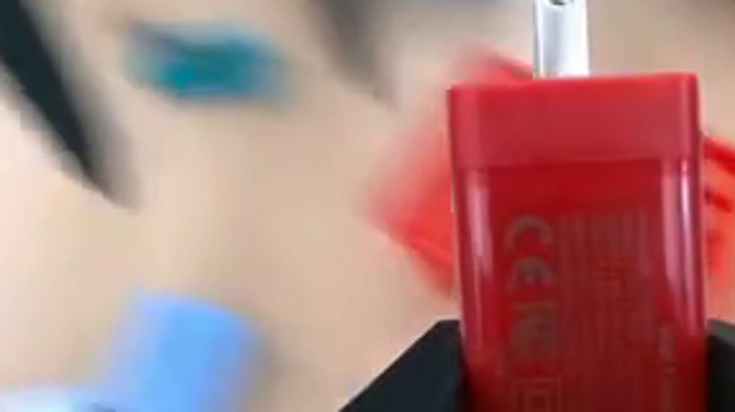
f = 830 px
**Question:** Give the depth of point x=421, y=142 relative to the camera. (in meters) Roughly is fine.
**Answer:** 0.46 m

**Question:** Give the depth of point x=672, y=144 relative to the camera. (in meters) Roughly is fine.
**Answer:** 0.09 m

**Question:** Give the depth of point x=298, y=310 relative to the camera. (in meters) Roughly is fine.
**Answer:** 0.41 m

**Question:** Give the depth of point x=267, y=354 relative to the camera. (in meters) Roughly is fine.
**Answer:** 0.40 m

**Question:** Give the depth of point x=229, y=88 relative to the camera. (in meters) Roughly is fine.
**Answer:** 0.49 m

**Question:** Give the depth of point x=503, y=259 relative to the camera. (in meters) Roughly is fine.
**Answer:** 0.09 m

